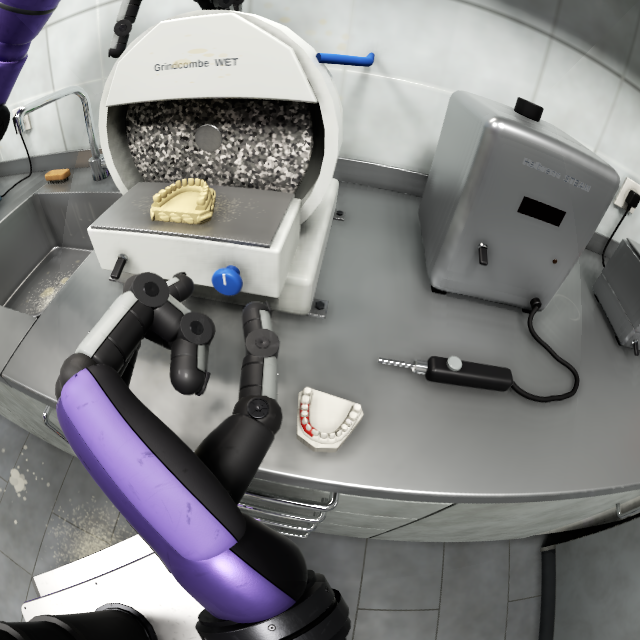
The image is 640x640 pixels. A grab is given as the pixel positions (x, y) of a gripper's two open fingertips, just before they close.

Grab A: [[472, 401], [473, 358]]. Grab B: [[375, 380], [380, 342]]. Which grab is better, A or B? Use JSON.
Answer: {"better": "A", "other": "off_balance"}

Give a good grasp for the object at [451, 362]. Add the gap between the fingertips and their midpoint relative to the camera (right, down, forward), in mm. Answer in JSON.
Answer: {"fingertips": [[437, 350], [454, 401]], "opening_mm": 73, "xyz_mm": [153, 67, 382]}

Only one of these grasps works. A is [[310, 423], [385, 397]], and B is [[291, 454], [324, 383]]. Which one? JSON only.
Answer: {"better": "B", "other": "finger_hits_object"}

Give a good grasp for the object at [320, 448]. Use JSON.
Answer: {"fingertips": [[285, 413], [367, 434]]}

